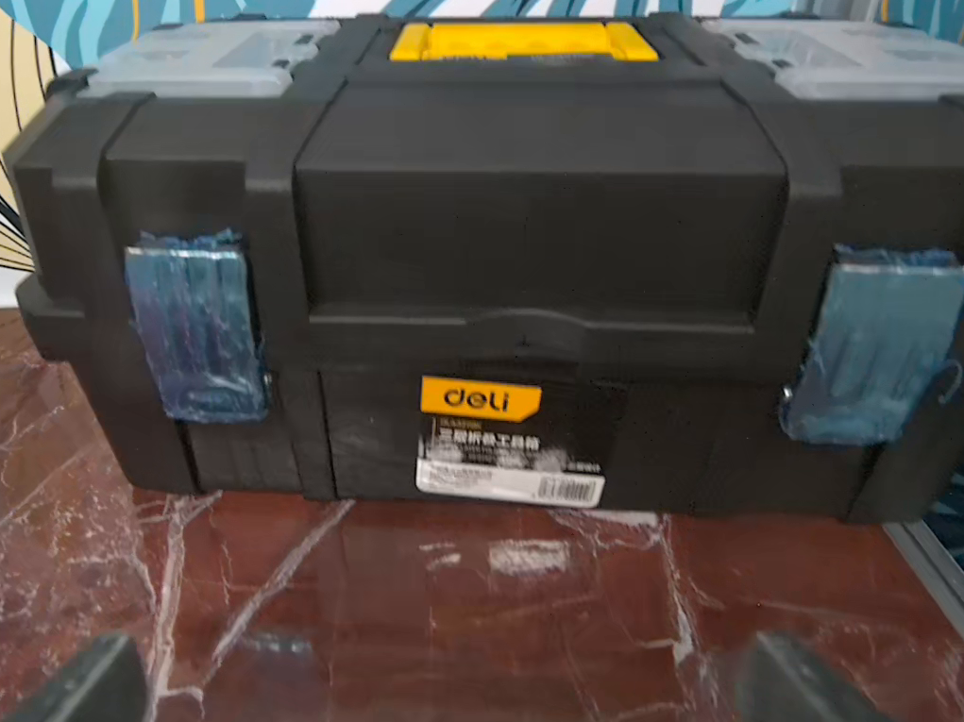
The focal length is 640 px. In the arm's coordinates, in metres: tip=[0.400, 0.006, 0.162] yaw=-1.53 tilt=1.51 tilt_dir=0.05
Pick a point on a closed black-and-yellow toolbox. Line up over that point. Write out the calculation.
Closed black-and-yellow toolbox: pixel (528, 265)
Where the gripper would land: below the image
Error right in the image ≈ 0.030 m
Error up in the image ≈ 0.153 m
Image right, in the arm's axes = (cos(yaw), sin(yaw)) = (cos(-1.53), sin(-1.53)) = (0.041, -0.999)
Image up, in the arm's axes = (-sin(yaw), cos(yaw)) = (0.999, 0.041)
Move = error right * image right + error up * image up = 0.030 * (0.041, -0.999) + 0.153 * (0.999, 0.041) = (0.154, -0.024) m
Goal = tip + move = (0.400, 0.006) + (0.154, -0.024) = (0.554, -0.018) m
Length of the move = sqrt(0.154^2 + (-0.024)^2) = 0.156 m
Lined up to begin with (within 0.02 m)? 0.156 >= 0.02, so no
